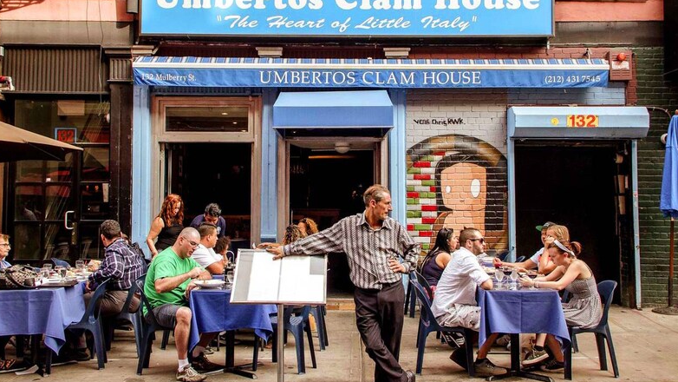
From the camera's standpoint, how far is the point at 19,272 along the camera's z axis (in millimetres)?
7058

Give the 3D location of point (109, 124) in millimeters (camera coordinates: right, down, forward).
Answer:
(-3375, -976, 10412)

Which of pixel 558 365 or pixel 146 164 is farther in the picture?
pixel 146 164

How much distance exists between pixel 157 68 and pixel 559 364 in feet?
21.5

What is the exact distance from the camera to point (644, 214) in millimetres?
10446

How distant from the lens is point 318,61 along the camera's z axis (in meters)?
10.3

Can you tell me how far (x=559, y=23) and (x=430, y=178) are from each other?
302 centimetres

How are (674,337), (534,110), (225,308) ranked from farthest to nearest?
(534,110) → (674,337) → (225,308)

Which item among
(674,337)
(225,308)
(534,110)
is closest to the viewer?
(225,308)

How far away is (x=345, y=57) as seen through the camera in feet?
34.9

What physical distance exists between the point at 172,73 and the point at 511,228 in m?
5.37

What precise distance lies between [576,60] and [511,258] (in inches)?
119

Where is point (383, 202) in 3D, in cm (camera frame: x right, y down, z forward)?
(35, 9, 567)

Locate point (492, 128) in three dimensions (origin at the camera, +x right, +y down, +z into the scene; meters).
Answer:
(2.27, -0.92, 10.54)

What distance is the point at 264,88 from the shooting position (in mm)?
10487

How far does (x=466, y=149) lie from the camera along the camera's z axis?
1054 cm

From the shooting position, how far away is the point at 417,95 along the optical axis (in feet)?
34.6

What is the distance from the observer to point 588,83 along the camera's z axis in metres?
10.2

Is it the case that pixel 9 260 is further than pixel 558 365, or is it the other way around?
pixel 9 260

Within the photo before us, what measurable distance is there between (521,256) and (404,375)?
226 inches

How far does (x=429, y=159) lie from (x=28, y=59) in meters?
6.11

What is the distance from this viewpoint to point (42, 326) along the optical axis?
658 centimetres

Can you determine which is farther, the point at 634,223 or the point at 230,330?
the point at 634,223
